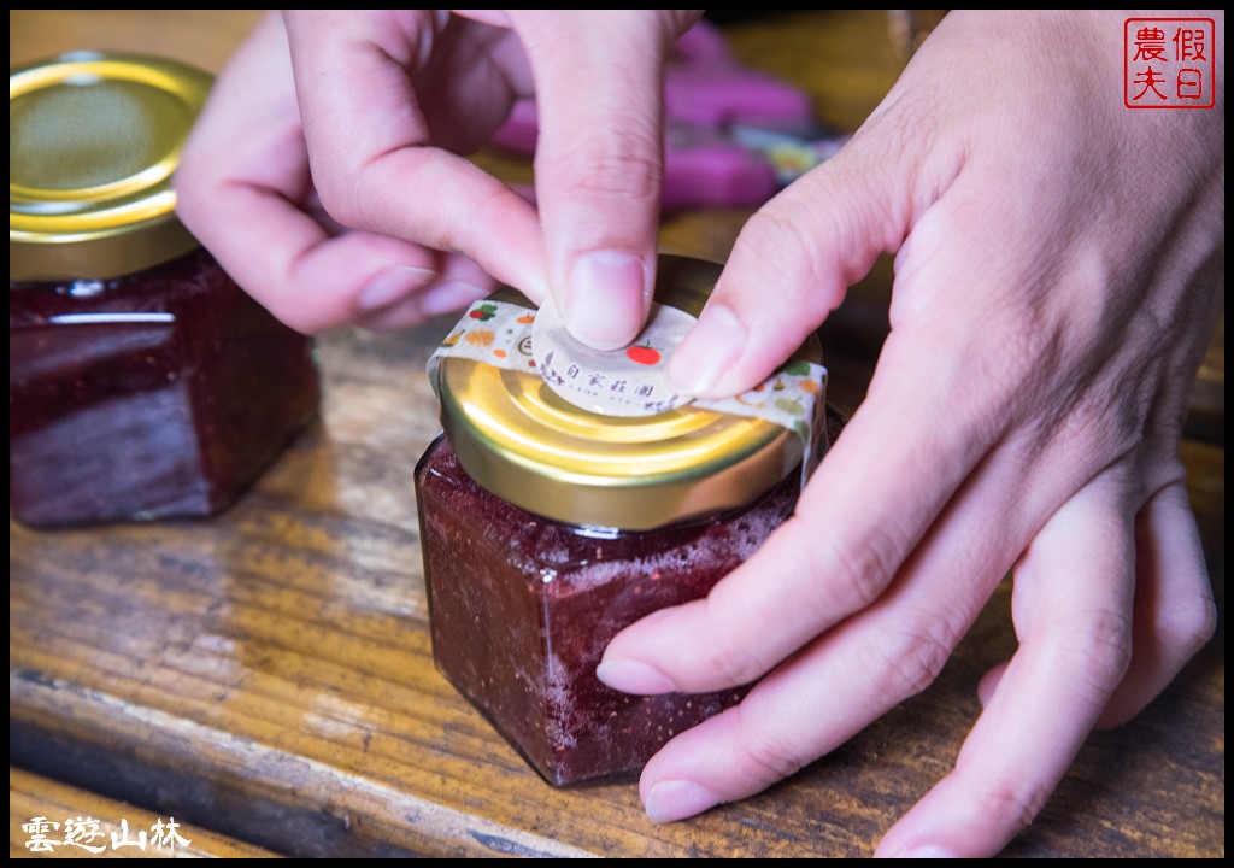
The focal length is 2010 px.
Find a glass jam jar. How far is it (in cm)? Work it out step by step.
Location: (585, 546)
Edge pixels: (511, 743), (688, 261)
Apparent size = √((688 - 511)² + (743 - 261)²) = 513 px
Actual size ≈ 7.8 cm
Depth = focal length · actual size / apparent size = 2010 · 7.8 / 513 = 30.6 cm
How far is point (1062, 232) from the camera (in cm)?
30.9
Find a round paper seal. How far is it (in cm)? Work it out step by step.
Location: (611, 368)
Edge pixels: (535, 361), (667, 367)
Apparent size = √((667 - 535)² + (367 - 361)²) = 132 px
Actual size ≈ 2.0 cm
Depth = focal length · actual size / apparent size = 2010 · 2.0 / 132 = 30.5 cm
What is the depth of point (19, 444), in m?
0.37
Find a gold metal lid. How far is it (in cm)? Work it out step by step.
Location: (612, 449)
Edge pixels: (446, 429), (801, 449)
Apparent size = √((801 - 446)² + (449 - 429)²) = 356 px
Actual size ≈ 5.3 cm
Depth = focal length · actual size / apparent size = 2010 · 5.3 / 356 = 29.9 cm
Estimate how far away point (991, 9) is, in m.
0.32
